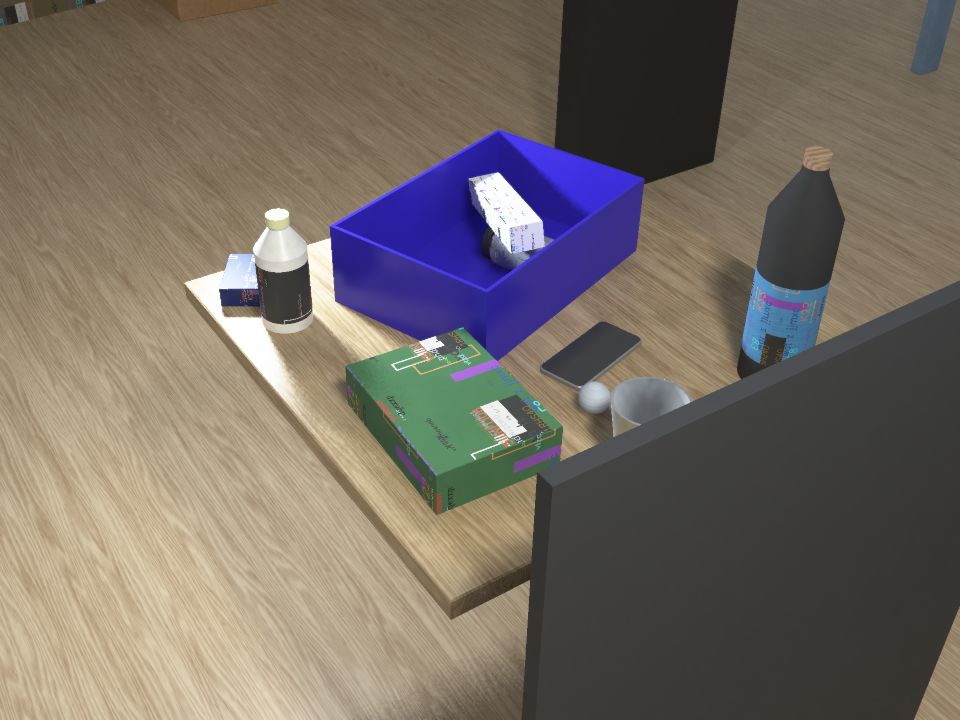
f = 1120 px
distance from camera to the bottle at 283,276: 1.4 meters
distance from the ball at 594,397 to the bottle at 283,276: 0.4 meters
